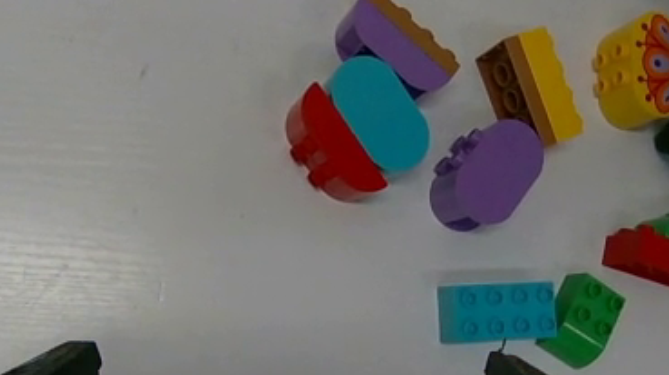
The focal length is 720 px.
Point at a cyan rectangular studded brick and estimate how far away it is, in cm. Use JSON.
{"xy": [519, 310], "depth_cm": 39.0}
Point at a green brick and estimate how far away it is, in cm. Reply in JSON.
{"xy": [591, 307], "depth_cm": 40.4}
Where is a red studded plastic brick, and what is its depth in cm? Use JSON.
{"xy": [639, 252], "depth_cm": 40.4}
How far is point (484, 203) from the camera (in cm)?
37.3
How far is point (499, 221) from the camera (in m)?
0.375
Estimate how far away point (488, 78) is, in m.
0.410
